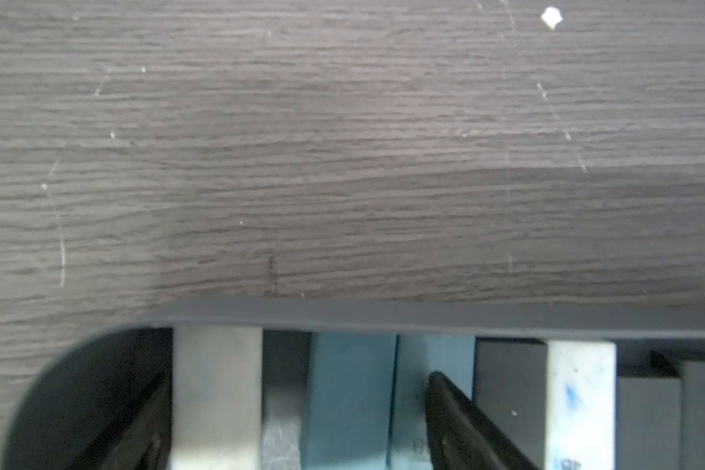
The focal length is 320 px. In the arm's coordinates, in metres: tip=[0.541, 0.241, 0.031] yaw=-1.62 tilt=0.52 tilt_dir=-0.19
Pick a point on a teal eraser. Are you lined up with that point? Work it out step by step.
Teal eraser: at (348, 407)
Where the gripper would land: (310, 386)
Gap right in the picture ≈ 0.010 m
Gap up in the picture ≈ -0.004 m
Picture right, in the arm's axes = (cos(yaw), sin(yaw)) = (cos(-1.62), sin(-1.62)) = (-0.049, -0.999)
Picture up, in the arm's axes = (-sin(yaw), cos(yaw)) = (0.999, -0.049)
Move = gap right × picture right + gap up × picture up = 0.010 × (-0.049, -0.999) + (-0.004) × (0.999, -0.049) = (-0.004, -0.010) m
Target = tip + move = (0.541, 0.241) + (-0.004, -0.010) = (0.537, 0.231) m
Length of the move = √((-0.004)² + (-0.010)²) = 0.011 m
Lined up (within 0.02 m)? 0.011 < 0.02, so yes
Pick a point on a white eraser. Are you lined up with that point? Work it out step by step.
White eraser: at (216, 401)
Where the gripper would land: (310, 386)
Gap right in the picture ≈ -0.026 m
Gap up in the picture ≈ 0.001 m
Picture right, in the arm's axes = (cos(yaw), sin(yaw)) = (cos(-1.62), sin(-1.62)) = (-0.049, -0.999)
Picture up, in the arm's axes = (-sin(yaw), cos(yaw)) = (0.999, -0.049)
Move = gap right × picture right + gap up × picture up = -0.026 × (-0.049, -0.999) + 0.001 × (0.999, -0.049) = (0.002, 0.026) m
Target = tip + move = (0.541, 0.241) + (0.002, 0.026) = (0.543, 0.267) m
Length of the move = √(0.002² + 0.026²) = 0.026 m
Lined up (within 0.02 m)? 0.026 ≥ 0.02, so no
